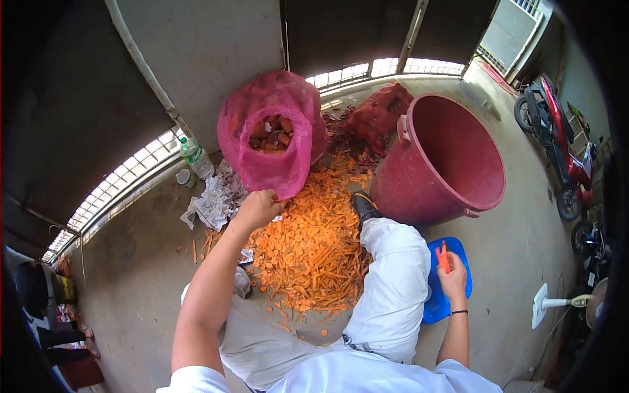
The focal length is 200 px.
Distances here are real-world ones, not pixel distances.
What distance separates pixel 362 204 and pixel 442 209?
395 millimetres

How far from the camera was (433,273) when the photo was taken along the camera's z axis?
1.640 feet

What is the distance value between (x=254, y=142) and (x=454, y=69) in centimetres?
229.2

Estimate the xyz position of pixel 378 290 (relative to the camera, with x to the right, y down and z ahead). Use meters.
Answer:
(0.150, 0.203, 0.401)

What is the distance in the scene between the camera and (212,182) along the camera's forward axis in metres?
0.842

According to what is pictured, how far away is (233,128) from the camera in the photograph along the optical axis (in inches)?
26.39

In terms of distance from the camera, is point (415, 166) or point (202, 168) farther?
point (202, 168)

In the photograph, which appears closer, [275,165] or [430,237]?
[275,165]

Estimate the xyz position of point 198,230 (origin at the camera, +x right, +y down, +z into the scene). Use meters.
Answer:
(-0.569, 0.157, 0.890)

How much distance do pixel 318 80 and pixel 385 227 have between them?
1.004m

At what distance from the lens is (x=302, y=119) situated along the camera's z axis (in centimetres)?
61.4

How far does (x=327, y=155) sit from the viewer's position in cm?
105.1

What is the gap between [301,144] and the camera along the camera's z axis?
2.125ft

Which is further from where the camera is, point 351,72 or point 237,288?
point 351,72

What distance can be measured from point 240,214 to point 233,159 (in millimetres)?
361

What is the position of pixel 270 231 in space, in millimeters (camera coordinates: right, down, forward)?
(-179, 138, 850)

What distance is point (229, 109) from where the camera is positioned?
66.0 centimetres

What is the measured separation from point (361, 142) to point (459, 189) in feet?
1.932

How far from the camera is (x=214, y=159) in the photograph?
1.037 metres

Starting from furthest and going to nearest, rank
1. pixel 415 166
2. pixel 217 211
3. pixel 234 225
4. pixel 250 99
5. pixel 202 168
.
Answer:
pixel 202 168
pixel 217 211
pixel 250 99
pixel 415 166
pixel 234 225

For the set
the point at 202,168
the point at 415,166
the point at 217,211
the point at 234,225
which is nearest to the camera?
the point at 234,225

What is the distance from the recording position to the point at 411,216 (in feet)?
2.174

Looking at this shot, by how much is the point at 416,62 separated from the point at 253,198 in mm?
1800
